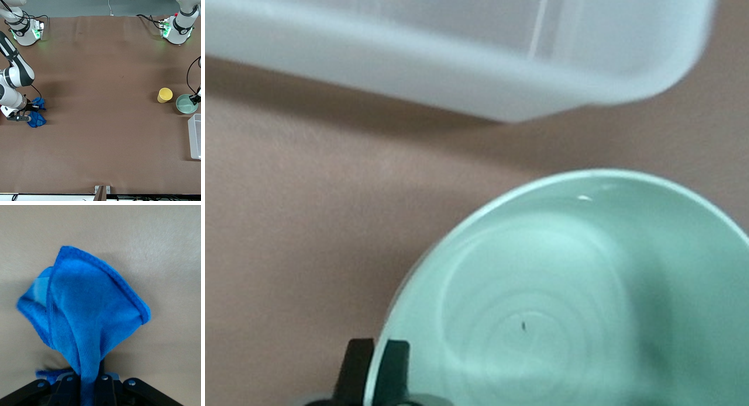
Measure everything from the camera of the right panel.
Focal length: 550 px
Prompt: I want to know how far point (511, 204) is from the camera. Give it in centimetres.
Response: ~16.3 centimetres

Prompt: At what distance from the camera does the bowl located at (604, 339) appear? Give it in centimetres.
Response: ~18.9 centimetres

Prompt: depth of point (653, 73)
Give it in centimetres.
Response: ~11.5 centimetres

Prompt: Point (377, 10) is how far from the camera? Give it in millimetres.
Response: ~201 millimetres

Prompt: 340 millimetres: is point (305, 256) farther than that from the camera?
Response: no

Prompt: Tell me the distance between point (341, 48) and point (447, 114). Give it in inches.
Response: ~3.2 inches

